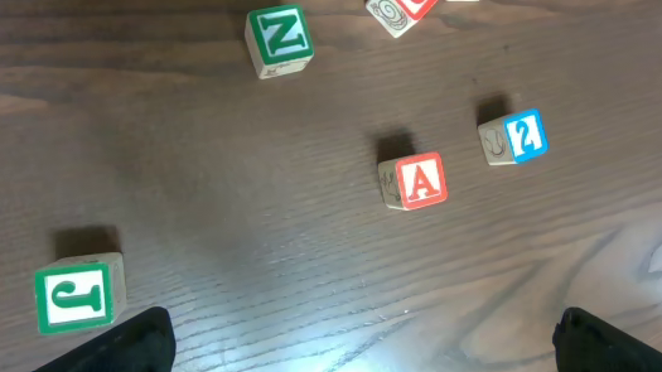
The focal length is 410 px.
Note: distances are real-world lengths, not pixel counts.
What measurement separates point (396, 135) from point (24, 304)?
22.5cm

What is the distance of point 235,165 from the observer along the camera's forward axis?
0.798 ft

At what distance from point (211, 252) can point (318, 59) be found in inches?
5.21

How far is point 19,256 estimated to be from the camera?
8.54 inches

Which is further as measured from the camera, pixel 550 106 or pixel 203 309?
pixel 550 106

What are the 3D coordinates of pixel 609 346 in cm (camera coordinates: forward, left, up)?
(7.0, -5.1, -2.9)

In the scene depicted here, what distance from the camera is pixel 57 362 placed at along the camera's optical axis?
73 mm

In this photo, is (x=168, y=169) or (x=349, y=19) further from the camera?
(x=349, y=19)

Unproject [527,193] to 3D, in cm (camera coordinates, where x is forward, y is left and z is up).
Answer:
(29.6, -14.7, -0.6)

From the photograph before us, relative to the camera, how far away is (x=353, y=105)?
0.857 ft

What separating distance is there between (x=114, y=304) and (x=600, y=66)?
0.374 metres

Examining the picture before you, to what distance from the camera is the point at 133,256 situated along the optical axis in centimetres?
23.0

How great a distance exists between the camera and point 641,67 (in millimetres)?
325

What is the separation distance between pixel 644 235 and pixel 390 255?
0.237 m

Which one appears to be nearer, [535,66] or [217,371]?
[217,371]

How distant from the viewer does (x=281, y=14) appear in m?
0.220

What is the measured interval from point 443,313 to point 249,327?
5.14 inches

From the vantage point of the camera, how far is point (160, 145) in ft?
0.765

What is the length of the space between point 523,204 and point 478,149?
2.25 inches

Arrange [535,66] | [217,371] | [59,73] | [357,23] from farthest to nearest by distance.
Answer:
[535,66] > [357,23] > [217,371] > [59,73]

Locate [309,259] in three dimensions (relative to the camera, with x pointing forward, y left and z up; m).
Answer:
(0.255, 0.013, -0.045)

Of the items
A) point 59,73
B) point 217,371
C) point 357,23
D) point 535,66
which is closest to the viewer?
point 59,73

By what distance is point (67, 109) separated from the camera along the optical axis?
0.728ft
